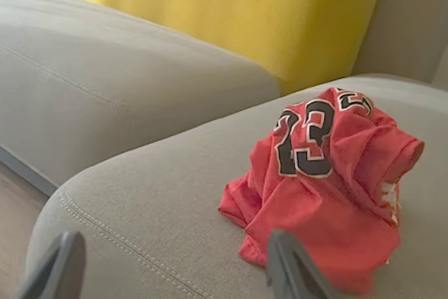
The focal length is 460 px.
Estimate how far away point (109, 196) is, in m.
0.53
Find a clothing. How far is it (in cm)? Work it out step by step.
Pixel: (317, 188)
Endpoints: (250, 161), (398, 206)
Span in pixels = sqrt((398 - 250)^2 + (206 - 161)^2) = 155 px
True span ≈ 14.6 cm
Depth = focal length * true span / span in pixels = 460 * 14.6 / 155 = 43.3 cm
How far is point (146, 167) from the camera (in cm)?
57.8
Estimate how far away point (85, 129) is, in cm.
85.6
